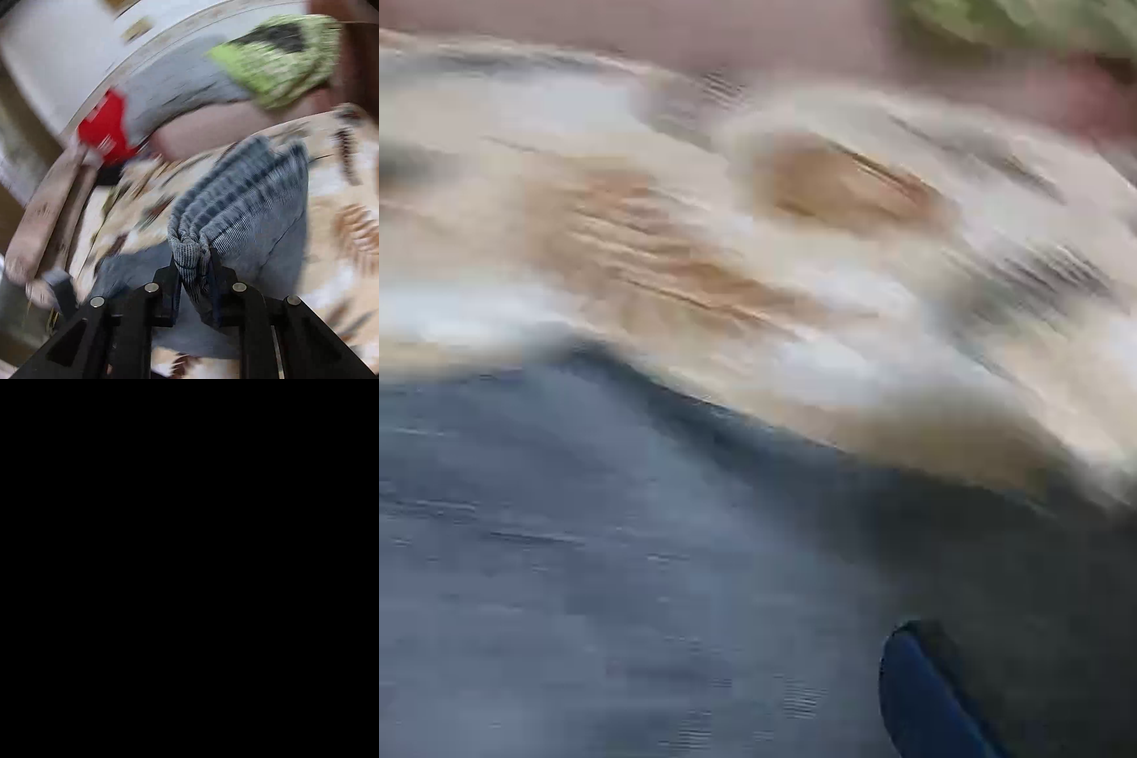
In camera coordinates, pixel (547, 22) has a depth of 23.8 inches.
In camera coordinates, the cream leaf-print blanket at (434, 239) has a depth of 13.5 inches.
In camera coordinates, pixel (411, 86) has a depth of 18.2 inches.
